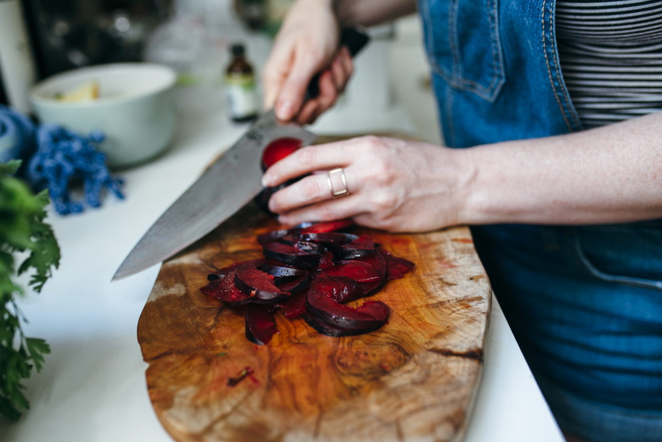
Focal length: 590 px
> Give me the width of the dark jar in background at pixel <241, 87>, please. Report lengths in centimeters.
~3.9 centimeters
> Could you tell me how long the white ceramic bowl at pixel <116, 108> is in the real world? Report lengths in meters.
~0.167 meters
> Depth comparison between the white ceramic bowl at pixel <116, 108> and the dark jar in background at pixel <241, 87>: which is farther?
The dark jar in background
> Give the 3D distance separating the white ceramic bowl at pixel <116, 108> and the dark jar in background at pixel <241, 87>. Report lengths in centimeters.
~20.8 centimeters
